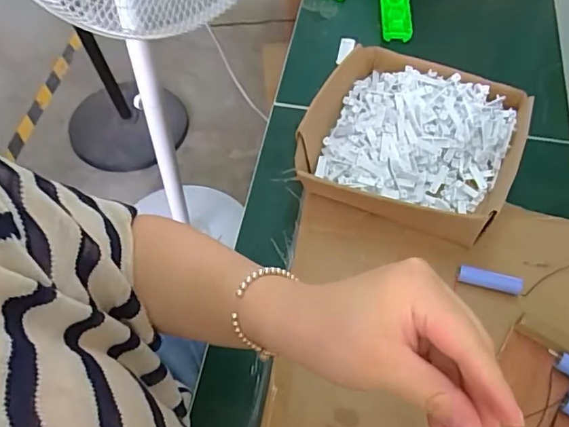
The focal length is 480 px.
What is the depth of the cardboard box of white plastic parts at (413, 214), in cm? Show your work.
Edges: (308, 107), (516, 177)
True span ≈ 25.7 cm
Span in pixels = √((516 − 308)² + (177 − 107)²) = 219 px
Distance from the camera = focal length × true span / span in pixels = 480 × 25.7 / 219 = 56.3 cm
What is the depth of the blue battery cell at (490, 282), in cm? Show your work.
Edges: (458, 272), (523, 288)
True span ≈ 7.0 cm
Span in pixels = √((523 − 458)² + (288 − 272)²) = 67 px
Distance from the camera = focal length × true span / span in pixels = 480 × 7.0 / 67 = 50.1 cm
